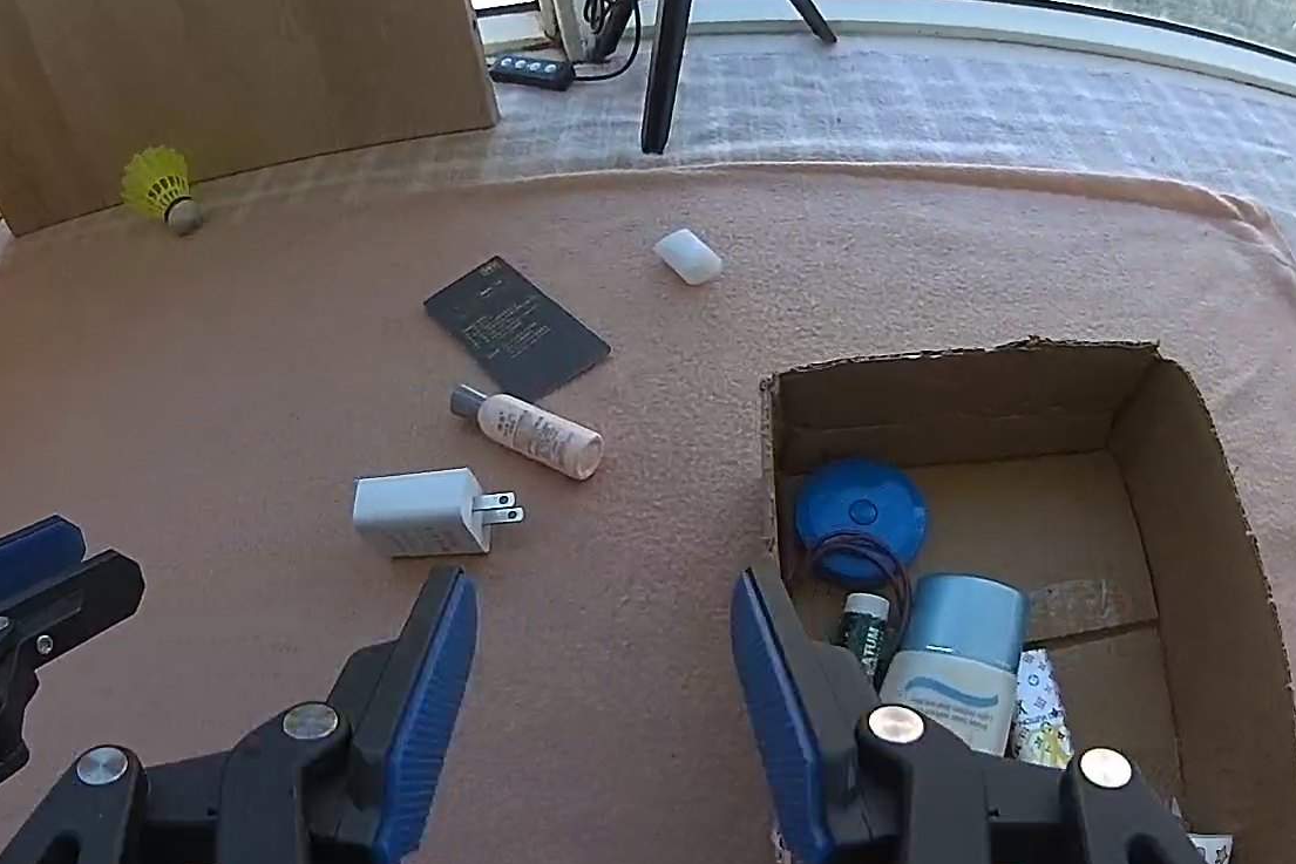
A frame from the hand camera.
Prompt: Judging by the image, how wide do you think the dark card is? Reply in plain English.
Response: Approximately 4.8cm.

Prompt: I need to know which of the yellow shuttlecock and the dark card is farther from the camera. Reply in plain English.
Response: The yellow shuttlecock is the farther one.

